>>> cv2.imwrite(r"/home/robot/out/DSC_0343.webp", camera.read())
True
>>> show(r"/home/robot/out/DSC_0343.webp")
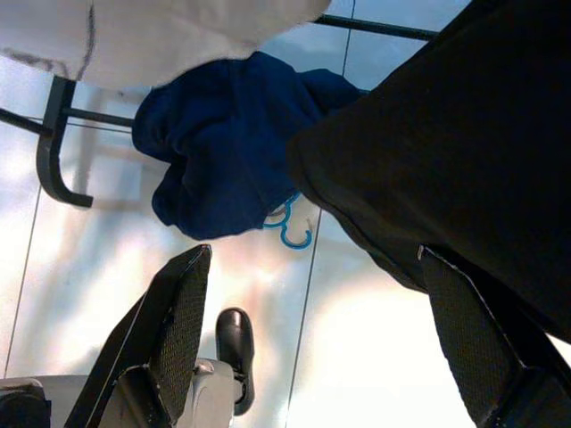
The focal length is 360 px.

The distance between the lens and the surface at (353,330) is 0.647m.
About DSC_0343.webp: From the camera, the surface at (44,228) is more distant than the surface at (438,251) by 0.597m.
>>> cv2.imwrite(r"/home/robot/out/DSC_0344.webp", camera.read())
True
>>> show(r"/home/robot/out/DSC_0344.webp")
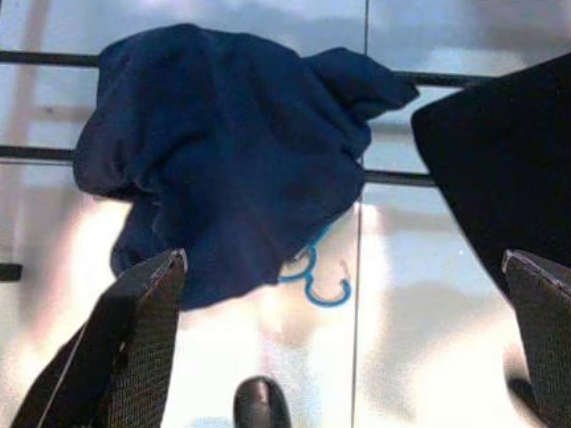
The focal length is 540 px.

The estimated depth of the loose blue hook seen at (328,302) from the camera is 0.674m.
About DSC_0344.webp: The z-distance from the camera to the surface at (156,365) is 0.093m.
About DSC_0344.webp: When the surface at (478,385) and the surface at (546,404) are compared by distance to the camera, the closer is the surface at (546,404).
